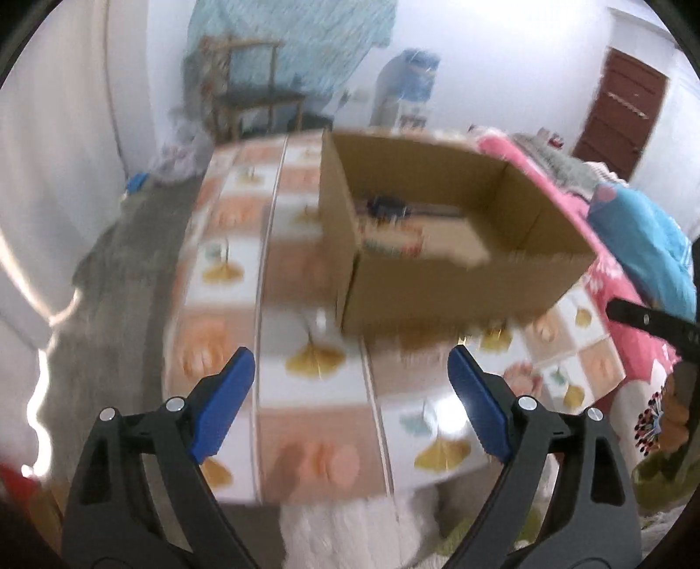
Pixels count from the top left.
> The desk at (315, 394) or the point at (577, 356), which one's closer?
the desk at (315, 394)
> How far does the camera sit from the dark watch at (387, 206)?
roughly 37.5 cm
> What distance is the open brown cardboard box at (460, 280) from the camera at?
roughly 20.0 cm
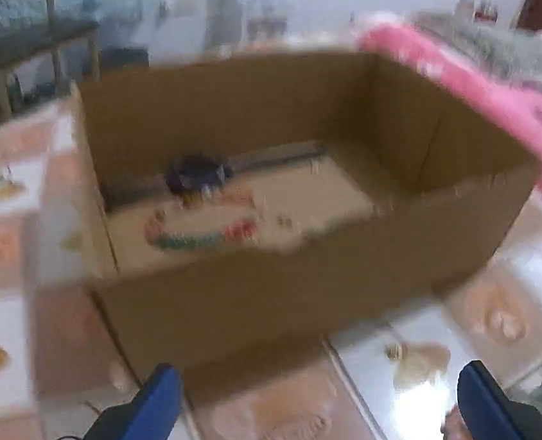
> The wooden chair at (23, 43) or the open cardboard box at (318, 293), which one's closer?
the open cardboard box
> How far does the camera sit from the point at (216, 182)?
roughly 34.8 cm
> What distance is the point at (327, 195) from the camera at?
roughly 35.8 cm
